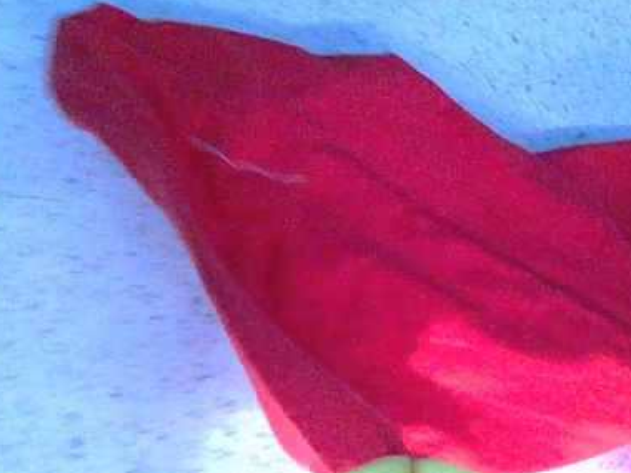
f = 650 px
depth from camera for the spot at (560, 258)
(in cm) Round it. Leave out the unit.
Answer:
30
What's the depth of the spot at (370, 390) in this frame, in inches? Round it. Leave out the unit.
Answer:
12
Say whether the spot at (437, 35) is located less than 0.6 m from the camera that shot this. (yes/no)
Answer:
yes
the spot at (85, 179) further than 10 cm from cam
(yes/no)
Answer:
yes
